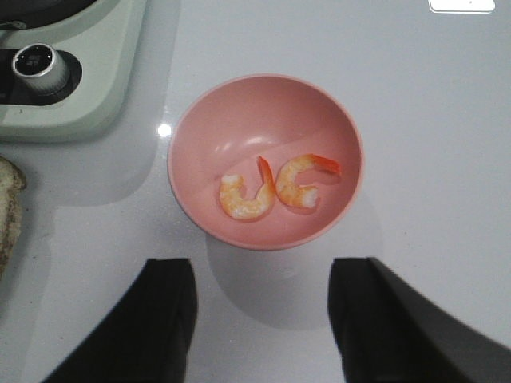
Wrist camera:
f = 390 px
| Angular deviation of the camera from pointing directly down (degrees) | 22 |
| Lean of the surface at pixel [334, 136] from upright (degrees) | 28 |
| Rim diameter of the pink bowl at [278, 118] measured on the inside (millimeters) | 129 |
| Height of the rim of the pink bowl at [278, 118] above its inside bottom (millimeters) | 51 |
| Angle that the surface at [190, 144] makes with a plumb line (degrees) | 21 |
